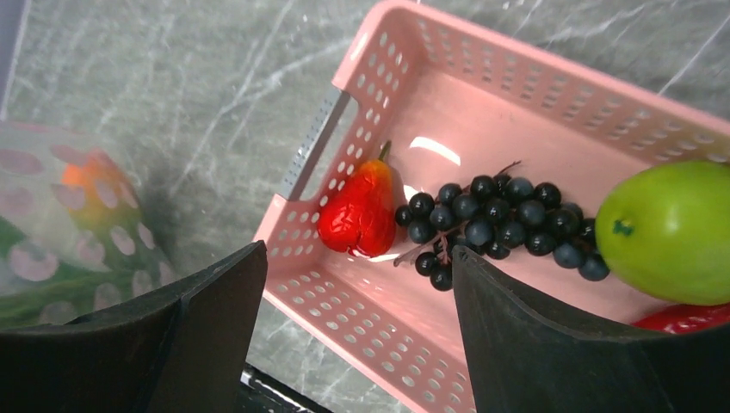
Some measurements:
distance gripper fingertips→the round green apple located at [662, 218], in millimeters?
153 millimeters

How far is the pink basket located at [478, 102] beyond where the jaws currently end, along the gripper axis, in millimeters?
162 millimeters

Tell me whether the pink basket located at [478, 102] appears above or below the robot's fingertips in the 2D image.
above

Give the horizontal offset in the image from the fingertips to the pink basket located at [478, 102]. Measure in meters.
0.086 meters right

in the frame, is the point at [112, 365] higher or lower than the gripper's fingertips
lower

